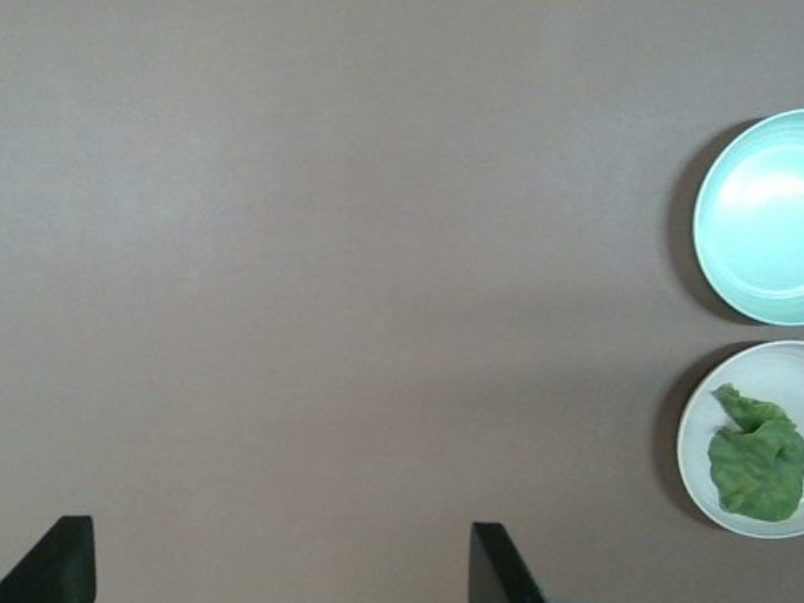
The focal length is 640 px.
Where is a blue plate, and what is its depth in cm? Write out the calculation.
Location: (770, 206)
Edges: (769, 119), (769, 322)
Span in the image = 322 - 119 = 203 px
Real span: about 18.8 cm
Depth = focal length * real span / span in the image = 640 * 18.8 / 203 = 59.3 cm
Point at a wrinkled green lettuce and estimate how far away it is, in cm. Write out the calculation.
Location: (755, 457)
Edges: (751, 516), (762, 401)
Span in the image = sqrt((762 - 751)^2 + (516 - 401)^2) = 116 px
Real span: about 11.8 cm
Depth = focal length * real span / span in the image = 640 * 11.8 / 116 = 65.1 cm
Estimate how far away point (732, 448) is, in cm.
62.5
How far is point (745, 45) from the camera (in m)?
0.589
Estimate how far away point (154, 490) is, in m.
0.651
